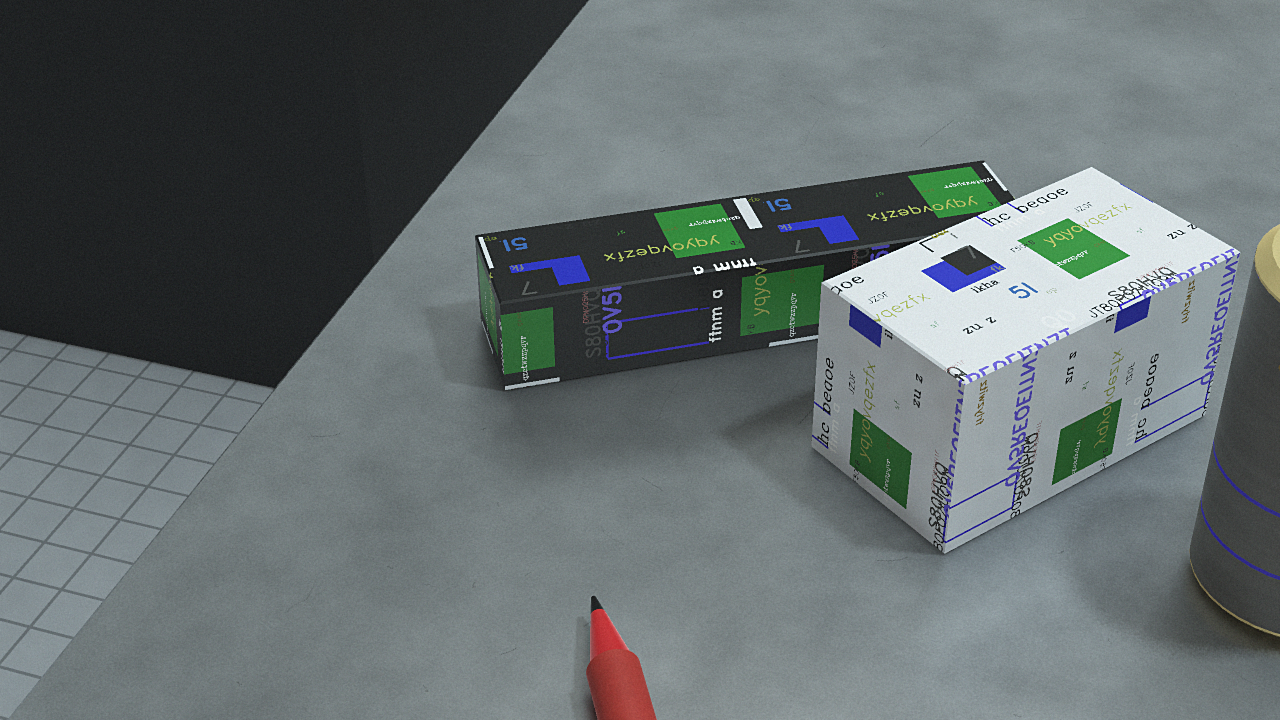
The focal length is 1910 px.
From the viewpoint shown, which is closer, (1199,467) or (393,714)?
(393,714)

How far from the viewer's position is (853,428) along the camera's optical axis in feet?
2.10

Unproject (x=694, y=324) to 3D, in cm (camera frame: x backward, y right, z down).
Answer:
(-70.0, 2.0, -1.3)

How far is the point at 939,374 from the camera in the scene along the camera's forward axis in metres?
0.59

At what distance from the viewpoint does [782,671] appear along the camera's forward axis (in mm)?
582

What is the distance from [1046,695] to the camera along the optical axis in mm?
574

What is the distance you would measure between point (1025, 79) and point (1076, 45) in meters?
0.04

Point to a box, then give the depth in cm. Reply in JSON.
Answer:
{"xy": [1018, 353], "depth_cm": 59.3}

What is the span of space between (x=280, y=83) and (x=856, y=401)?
3.367 ft

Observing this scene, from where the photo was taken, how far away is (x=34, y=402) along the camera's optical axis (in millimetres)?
1760

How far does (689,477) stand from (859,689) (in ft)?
0.36

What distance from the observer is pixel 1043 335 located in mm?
601

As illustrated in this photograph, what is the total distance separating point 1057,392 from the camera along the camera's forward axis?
24.22 inches

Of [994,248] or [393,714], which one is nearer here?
[393,714]

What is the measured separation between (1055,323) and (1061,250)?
1.69 inches

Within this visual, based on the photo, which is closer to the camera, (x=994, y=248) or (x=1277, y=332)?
(x=1277, y=332)

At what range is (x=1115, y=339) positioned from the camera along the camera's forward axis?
620mm

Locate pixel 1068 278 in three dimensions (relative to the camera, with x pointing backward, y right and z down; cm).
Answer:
(-62.6, 14.0, -2.7)
